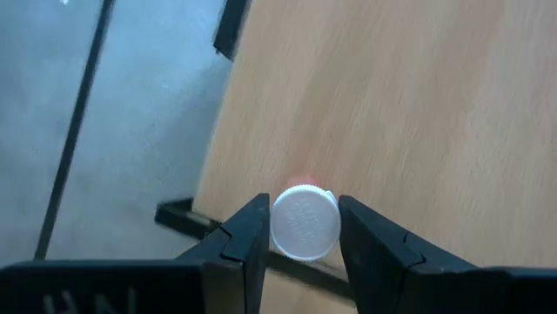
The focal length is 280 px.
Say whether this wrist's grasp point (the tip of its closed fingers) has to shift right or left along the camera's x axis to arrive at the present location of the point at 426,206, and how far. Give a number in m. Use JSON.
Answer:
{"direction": "right", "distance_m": 0.065}

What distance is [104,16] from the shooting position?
84.1cm

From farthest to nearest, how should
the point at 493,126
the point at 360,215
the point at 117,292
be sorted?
the point at 493,126
the point at 360,215
the point at 117,292

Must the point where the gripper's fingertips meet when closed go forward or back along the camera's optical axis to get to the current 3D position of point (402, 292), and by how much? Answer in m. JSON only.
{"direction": "back", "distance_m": 0.050}

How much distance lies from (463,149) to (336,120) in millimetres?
65

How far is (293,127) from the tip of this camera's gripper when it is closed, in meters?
0.062

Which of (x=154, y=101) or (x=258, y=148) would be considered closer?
(x=258, y=148)

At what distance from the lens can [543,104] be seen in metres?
0.134

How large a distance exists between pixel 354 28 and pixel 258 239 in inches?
5.16

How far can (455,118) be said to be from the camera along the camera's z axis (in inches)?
5.59

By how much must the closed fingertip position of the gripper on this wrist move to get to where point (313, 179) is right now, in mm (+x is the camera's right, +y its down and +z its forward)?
(8, -8, 46)

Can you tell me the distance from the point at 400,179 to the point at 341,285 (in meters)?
0.062

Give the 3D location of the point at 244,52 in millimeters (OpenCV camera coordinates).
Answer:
(-21, -62, 164)

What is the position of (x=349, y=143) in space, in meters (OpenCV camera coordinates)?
(0.037, -0.009, 0.153)

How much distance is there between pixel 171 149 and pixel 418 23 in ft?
2.523

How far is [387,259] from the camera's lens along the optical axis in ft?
0.215

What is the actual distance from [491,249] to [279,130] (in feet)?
0.404

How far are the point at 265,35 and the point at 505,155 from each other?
0.141 metres

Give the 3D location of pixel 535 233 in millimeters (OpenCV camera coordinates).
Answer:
(123, 36, 134)

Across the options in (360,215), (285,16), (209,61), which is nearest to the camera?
(360,215)

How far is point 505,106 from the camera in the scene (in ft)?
0.450

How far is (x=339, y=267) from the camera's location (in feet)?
0.533

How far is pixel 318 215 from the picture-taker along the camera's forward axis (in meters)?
0.098

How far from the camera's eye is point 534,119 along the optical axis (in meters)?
0.134

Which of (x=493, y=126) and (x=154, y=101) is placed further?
(x=154, y=101)

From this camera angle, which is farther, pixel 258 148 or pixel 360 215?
pixel 258 148

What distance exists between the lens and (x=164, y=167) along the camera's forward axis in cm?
82.0
